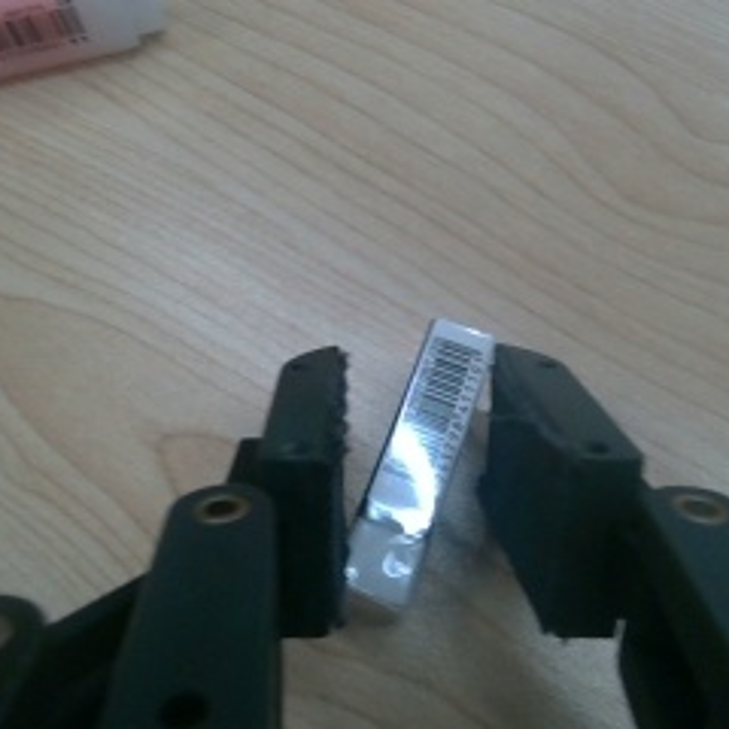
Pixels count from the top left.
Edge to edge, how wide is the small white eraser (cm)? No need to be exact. 1 cm.
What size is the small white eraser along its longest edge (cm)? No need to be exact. 4 cm.
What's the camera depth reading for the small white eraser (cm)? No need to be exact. 10 cm.
